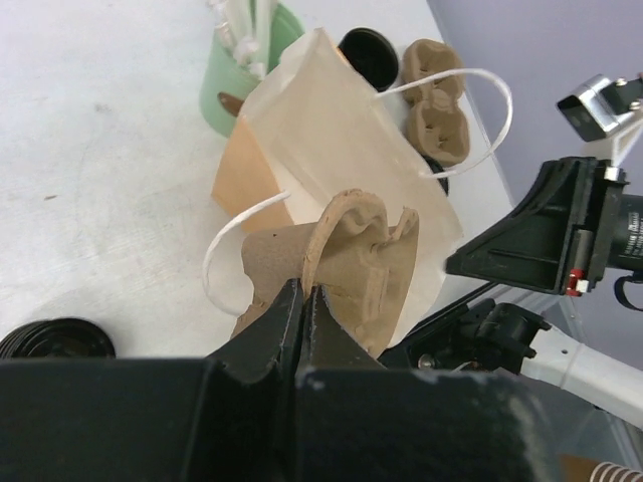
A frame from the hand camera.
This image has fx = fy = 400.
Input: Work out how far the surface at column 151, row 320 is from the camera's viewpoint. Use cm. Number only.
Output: 48.1
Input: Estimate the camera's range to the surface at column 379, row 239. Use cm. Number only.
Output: 18.3
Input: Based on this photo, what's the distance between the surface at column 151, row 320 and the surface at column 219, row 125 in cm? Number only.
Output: 26.9
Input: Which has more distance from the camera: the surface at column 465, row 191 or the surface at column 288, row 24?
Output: surface at column 465, row 191
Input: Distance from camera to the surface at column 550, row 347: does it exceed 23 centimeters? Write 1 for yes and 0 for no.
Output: 1
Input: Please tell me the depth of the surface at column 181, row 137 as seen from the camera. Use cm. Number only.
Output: 53.2
